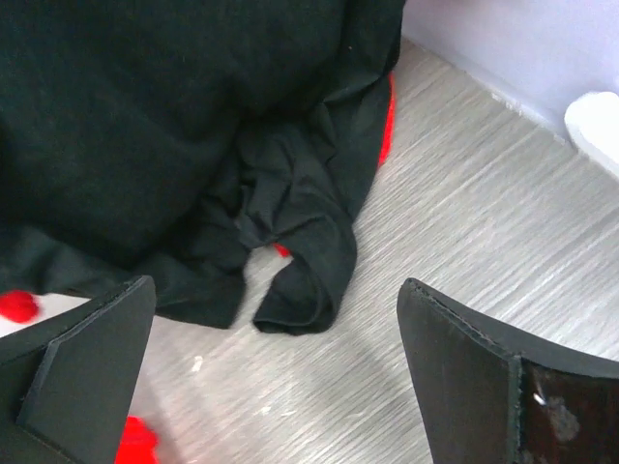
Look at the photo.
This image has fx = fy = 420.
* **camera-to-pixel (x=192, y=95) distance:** 220 mm.
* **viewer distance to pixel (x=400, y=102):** 385 mm.
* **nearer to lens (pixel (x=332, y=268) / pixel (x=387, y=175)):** Pixel (x=332, y=268).
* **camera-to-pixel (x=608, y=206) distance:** 293 mm.
